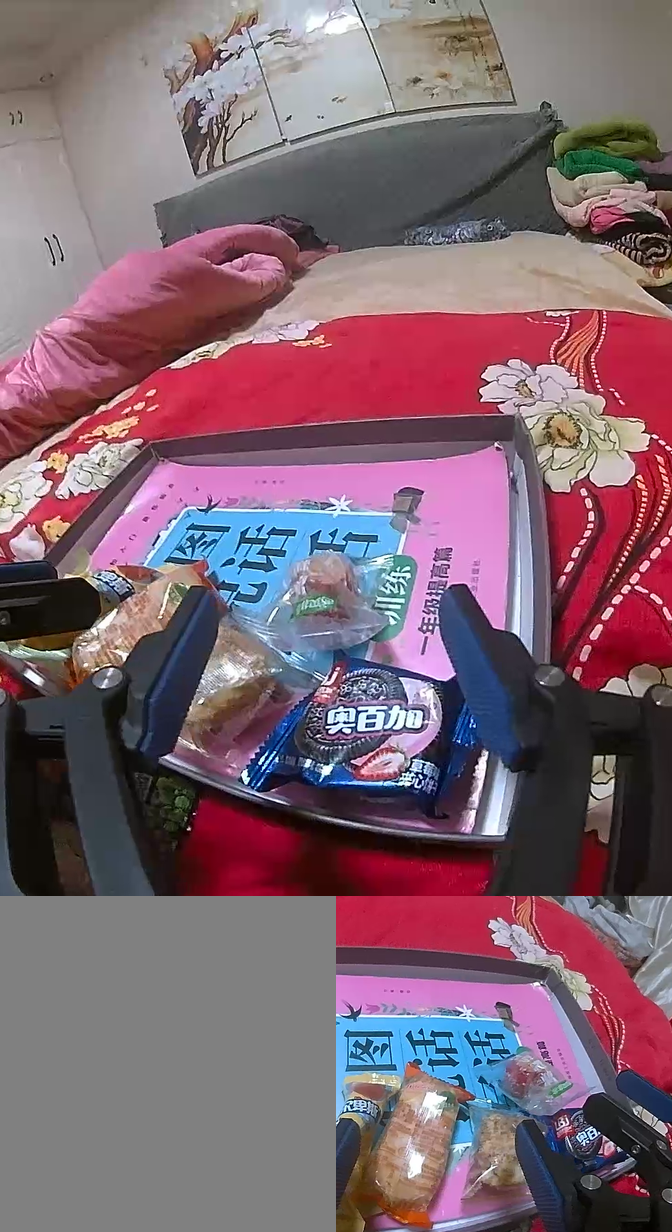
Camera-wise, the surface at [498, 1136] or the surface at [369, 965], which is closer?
the surface at [498, 1136]
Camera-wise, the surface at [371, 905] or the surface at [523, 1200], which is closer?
the surface at [523, 1200]
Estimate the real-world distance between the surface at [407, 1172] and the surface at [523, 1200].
7.7 cm
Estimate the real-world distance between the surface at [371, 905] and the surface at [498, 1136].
33.3 cm
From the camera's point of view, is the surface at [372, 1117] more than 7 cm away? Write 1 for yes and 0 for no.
1
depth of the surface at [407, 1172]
14.0 cm
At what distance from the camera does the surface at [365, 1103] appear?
14.6 cm
